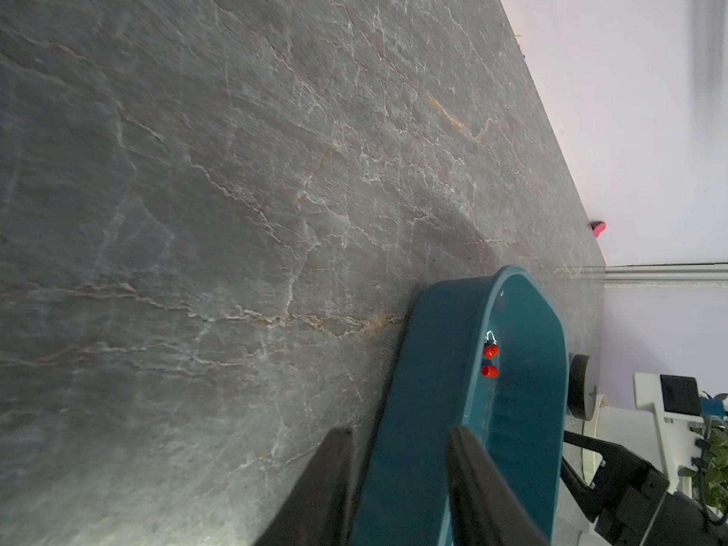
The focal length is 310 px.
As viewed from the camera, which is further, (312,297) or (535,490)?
(535,490)

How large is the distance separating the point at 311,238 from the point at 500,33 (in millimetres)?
331

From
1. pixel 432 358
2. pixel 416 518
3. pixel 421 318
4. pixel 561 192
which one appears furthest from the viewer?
pixel 561 192

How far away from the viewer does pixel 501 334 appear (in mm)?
282

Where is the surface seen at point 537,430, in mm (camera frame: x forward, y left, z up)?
(248, -148, -125)

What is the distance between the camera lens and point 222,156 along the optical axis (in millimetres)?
139

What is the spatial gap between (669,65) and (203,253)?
546 millimetres

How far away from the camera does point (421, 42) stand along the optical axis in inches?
9.05

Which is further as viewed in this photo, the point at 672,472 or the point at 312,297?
the point at 672,472

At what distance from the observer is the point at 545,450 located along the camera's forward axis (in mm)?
239

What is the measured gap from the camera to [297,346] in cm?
16.1

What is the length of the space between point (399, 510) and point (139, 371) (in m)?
0.13

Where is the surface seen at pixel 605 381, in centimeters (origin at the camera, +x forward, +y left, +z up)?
(66.1, -56.3, -23.6)

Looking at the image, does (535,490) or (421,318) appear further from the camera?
(535,490)

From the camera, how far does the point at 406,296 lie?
0.707 feet

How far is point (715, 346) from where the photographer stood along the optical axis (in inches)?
22.57

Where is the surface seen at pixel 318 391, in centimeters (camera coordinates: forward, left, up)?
(16.9, 2.3, -6.0)

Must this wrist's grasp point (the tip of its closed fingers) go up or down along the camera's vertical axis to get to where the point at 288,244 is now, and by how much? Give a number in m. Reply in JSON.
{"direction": "up", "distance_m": 0.063}

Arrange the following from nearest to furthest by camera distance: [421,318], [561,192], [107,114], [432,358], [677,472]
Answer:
[107,114] → [432,358] → [421,318] → [677,472] → [561,192]

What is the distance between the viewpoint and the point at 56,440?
0.354 ft

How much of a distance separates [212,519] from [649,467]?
0.999 ft

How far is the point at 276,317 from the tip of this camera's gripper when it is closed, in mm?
84

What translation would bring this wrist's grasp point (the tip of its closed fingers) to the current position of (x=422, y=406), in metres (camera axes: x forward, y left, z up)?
(0.073, -0.023, -0.020)

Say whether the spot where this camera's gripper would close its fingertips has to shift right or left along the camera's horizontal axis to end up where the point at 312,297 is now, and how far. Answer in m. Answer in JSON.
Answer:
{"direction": "left", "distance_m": 0.036}

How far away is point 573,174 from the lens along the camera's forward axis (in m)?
0.52

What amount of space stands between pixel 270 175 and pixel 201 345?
7.8 cm

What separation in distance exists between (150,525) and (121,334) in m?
0.07
